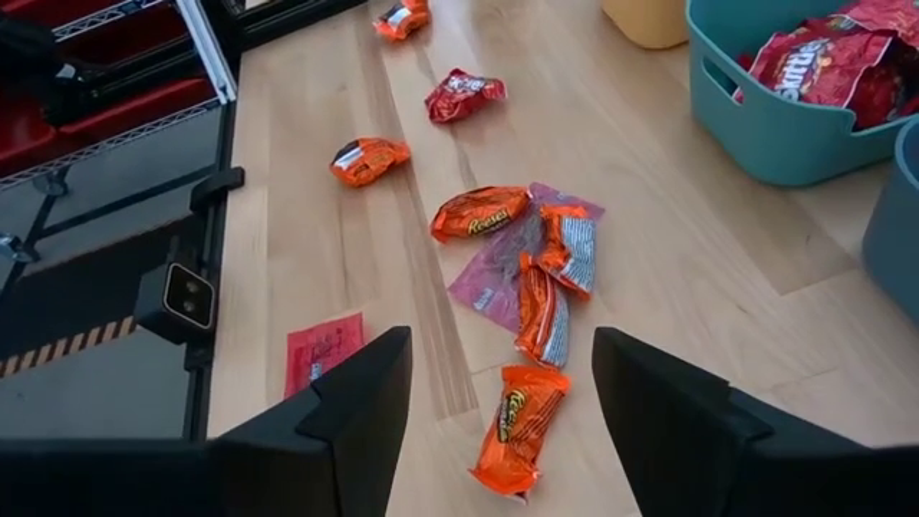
The red packet @ <326, 343>: which way does the pinkish packet @ <483, 287> have to move to get there, right or left?
Left
one word, left or right: which side of the orange packet @ <483, 208> is the red packet @ <326, 343> on in the picture?
Left
In which horizontal direction in the image should the gripper be moved to line up with the orange candy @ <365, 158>?
Left
Which vertical direction in the frame gets the orange packet @ <483, 208> over to the pinkish packet @ <483, 287>?
Down
To drag the orange candy across to the red packet @ <326, 343>, does it go up or down in the image?
Down
Is advancing the gripper 700 millimetres enough to take its fingertips past the orange candy?
Yes
